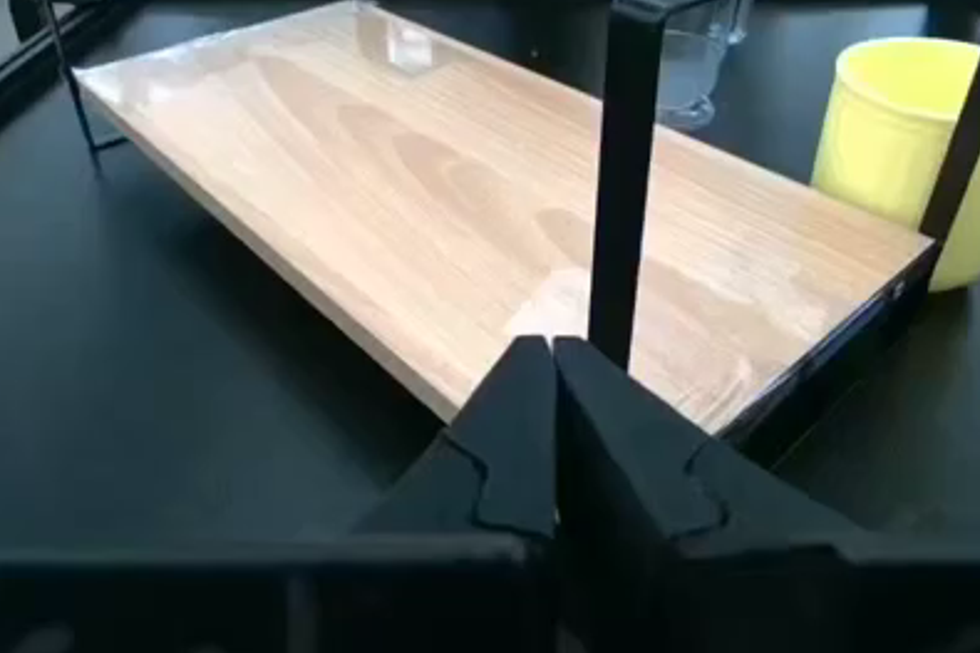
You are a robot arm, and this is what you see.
Which lateral direction should the end effector move to get clear of the yellow cup @ (904,78)?
=> left
relative to the yellow cup @ (904,78), is the board @ (385,155) left or right in the picture?
=> left
